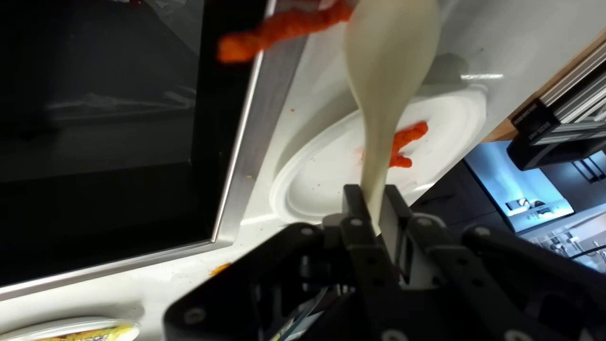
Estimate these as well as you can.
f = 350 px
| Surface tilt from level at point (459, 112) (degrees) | 40 deg |
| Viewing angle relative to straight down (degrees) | 63 deg |
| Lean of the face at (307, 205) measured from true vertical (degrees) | 54 deg |
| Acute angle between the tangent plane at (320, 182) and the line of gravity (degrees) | 88 deg |
